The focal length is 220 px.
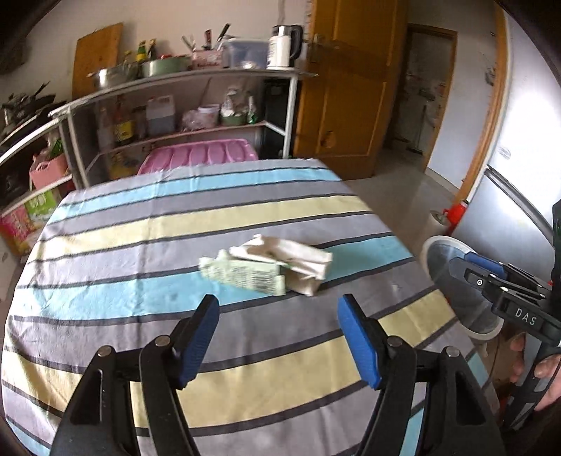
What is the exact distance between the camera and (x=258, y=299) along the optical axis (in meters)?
0.19

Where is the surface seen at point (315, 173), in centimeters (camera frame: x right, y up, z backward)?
(7.2, 12.8, -39.1)

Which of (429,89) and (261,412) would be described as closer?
(261,412)

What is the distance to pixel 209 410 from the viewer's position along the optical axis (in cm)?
11.5

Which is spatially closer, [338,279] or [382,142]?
[338,279]

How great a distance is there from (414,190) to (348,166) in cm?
76.0

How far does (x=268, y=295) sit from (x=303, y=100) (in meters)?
1.12

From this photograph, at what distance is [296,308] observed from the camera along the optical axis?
0.19 meters

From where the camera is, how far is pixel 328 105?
1.04 m

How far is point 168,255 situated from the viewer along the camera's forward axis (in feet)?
0.71

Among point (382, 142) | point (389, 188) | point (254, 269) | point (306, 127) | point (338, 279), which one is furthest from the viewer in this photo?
point (389, 188)

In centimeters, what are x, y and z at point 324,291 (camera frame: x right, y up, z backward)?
(4.5, -4.9, -20.4)

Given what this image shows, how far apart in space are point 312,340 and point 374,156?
1668 mm

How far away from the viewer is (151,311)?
0.17m

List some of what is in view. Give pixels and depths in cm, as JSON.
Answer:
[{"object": "striped desk", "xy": [106, 225], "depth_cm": 24.1}]

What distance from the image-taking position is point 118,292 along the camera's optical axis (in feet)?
0.57

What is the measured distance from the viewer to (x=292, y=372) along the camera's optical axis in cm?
14.5

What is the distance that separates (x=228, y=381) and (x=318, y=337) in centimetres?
8.3
